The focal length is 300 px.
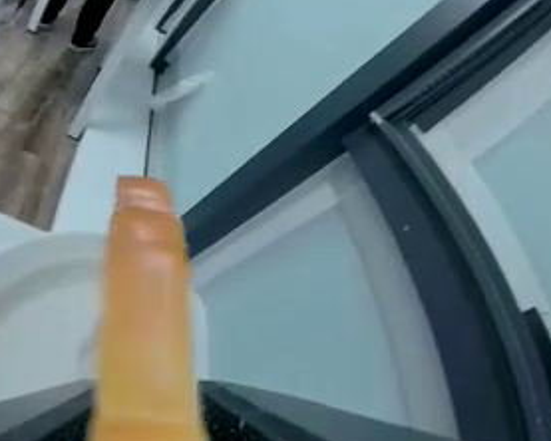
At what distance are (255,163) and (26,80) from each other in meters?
1.260

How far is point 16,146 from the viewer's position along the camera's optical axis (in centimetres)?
84.2

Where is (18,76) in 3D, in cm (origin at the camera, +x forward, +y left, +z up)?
(98.9, 112.0, 73.2)

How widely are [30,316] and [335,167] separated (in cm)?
59.0

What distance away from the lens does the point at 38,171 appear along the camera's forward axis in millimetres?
875

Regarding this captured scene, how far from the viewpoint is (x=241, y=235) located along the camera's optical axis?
2.410ft

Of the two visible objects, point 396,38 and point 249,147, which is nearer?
point 396,38

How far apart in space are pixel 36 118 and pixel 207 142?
2.527 ft

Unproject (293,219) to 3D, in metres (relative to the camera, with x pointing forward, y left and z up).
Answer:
(0.664, -0.038, 0.002)

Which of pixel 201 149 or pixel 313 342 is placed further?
pixel 201 149

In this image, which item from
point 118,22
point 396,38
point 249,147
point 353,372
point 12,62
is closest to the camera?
point 353,372

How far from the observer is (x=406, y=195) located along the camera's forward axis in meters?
0.461

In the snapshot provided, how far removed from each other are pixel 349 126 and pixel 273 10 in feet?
2.910

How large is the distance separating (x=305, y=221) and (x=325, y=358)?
270mm

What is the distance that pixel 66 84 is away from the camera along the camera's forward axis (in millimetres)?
1219

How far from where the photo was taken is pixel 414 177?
45.8 centimetres

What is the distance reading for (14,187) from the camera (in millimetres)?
768

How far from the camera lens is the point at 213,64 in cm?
132.1

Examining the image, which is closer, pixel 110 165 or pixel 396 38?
pixel 396 38

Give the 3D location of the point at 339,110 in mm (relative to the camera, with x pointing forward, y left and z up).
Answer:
(550, -118, 192)

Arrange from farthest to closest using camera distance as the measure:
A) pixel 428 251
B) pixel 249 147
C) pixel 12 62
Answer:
pixel 12 62 > pixel 249 147 > pixel 428 251

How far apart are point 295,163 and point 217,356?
0.451 m

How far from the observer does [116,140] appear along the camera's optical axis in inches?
49.01
